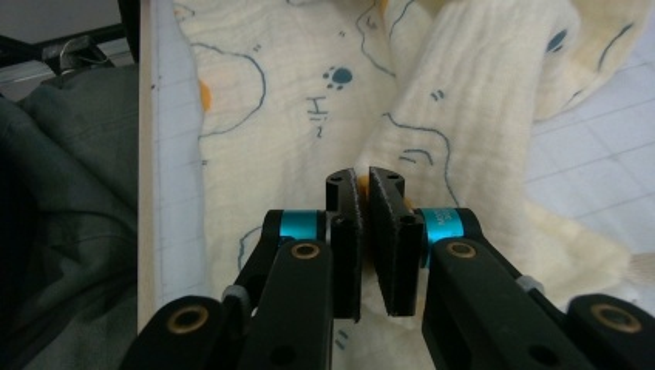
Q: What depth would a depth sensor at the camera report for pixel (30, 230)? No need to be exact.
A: 242mm
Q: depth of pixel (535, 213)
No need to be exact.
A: 128mm
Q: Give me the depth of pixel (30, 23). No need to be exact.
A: 1213mm
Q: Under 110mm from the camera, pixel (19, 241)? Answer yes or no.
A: No
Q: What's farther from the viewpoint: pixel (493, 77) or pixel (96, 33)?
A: Pixel (96, 33)
